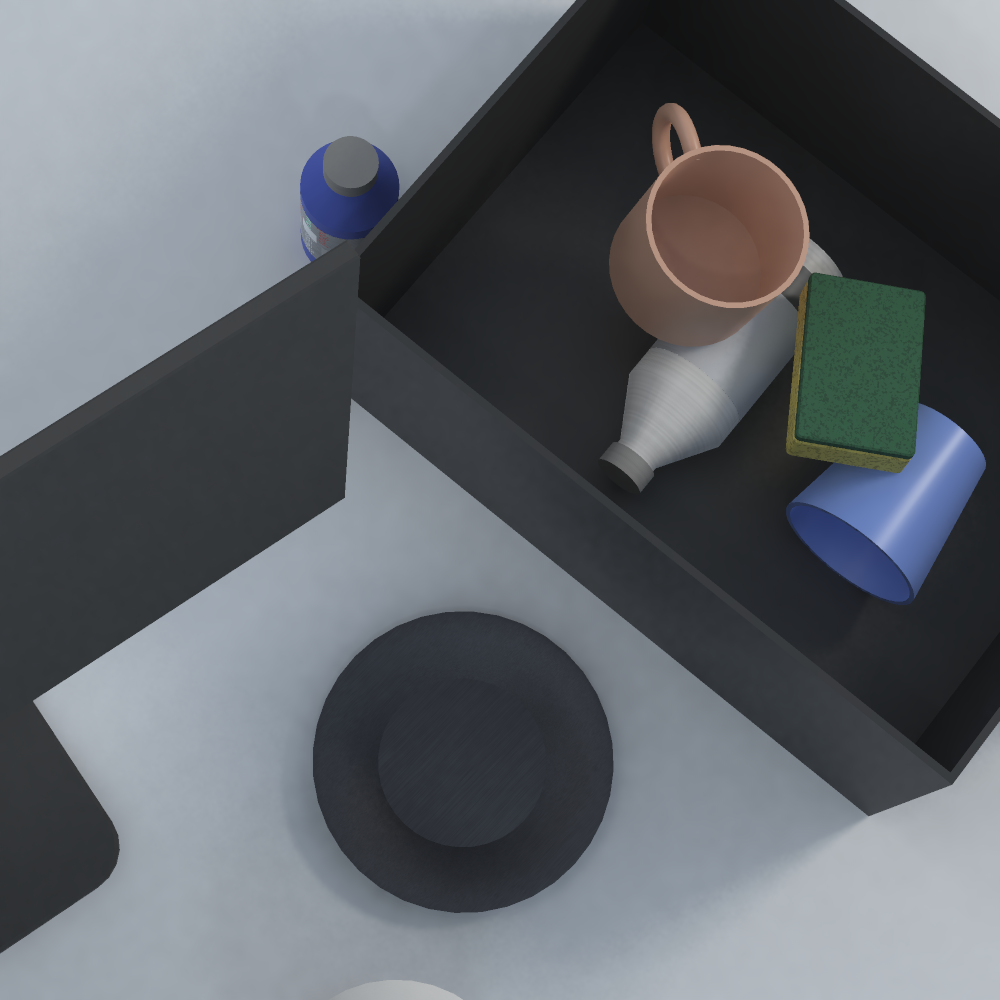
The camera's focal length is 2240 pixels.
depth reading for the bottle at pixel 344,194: 1.22 m
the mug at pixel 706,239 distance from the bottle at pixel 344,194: 0.20 m
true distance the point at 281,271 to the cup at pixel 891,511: 0.38 m
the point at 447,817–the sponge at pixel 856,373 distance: 0.33 m
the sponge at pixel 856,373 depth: 1.22 m
